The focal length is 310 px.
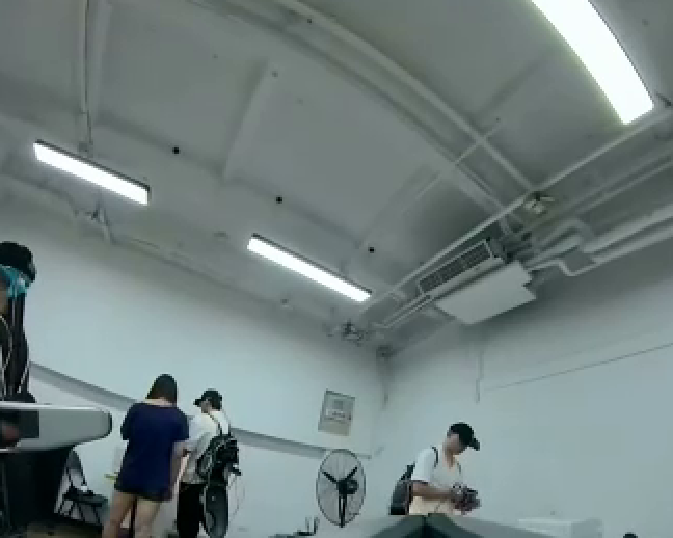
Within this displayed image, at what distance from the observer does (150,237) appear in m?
3.795

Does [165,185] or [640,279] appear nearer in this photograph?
[640,279]

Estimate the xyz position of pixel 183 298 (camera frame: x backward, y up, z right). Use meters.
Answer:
(-3.949, -0.292, -1.907)

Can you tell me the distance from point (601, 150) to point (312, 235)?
2.787 metres

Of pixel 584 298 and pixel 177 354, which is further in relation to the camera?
pixel 177 354

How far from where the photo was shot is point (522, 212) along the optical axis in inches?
100.26

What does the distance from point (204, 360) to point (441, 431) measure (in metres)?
2.947

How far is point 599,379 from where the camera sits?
173.6cm

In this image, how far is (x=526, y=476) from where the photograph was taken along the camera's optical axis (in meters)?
1.842

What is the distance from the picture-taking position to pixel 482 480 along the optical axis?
2.202 meters

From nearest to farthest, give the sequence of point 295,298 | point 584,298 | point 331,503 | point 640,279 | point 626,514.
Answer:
point 626,514, point 640,279, point 584,298, point 331,503, point 295,298

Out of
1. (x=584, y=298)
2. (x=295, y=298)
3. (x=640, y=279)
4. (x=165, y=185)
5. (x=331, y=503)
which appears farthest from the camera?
(x=295, y=298)

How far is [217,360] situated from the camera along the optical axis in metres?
3.780

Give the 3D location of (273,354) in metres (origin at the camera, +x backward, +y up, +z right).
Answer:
(-4.110, -1.083, -0.861)

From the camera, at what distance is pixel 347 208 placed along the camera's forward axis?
10.634 feet

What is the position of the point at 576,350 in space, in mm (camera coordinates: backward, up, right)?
(-2054, -591, 1990)

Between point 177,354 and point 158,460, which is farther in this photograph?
point 177,354

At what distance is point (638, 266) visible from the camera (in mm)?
1855

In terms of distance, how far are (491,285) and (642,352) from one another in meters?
1.404

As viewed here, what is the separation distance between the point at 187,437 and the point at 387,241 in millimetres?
2674

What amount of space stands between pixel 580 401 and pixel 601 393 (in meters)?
0.188

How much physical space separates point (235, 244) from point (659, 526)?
184.99 inches

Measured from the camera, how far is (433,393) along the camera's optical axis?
3477mm
